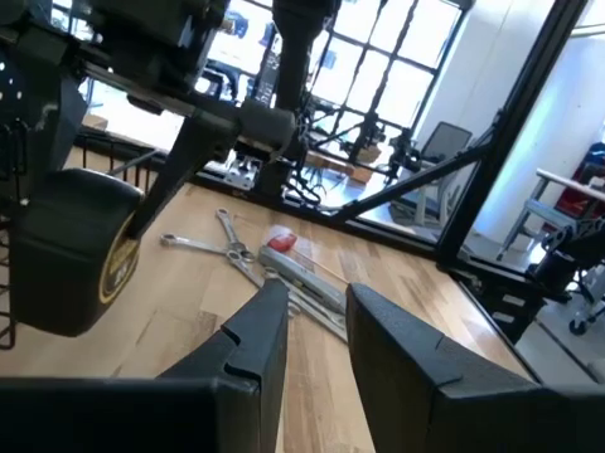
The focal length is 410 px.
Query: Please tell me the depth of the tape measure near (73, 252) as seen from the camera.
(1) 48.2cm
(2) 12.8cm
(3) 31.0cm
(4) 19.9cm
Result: (4) 19.9cm
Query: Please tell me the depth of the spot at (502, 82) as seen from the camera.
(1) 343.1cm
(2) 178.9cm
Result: (1) 343.1cm
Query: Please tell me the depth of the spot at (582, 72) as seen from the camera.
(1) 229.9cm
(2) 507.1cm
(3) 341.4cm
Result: (3) 341.4cm
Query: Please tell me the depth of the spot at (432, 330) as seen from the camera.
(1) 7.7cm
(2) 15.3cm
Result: (1) 7.7cm
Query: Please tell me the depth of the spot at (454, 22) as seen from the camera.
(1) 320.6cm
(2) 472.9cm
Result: (1) 320.6cm
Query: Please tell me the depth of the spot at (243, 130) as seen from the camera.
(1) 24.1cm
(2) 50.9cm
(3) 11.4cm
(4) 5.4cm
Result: (1) 24.1cm
